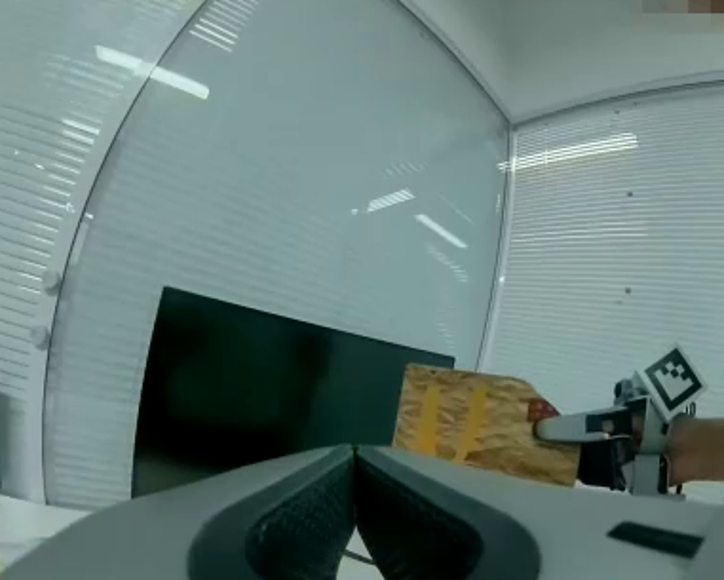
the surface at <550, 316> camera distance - 90.2 cm
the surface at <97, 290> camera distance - 37.5 cm
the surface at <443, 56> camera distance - 93.5 cm
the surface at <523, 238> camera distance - 105.1 cm
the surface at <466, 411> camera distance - 32.9 cm
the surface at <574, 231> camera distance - 89.7 cm
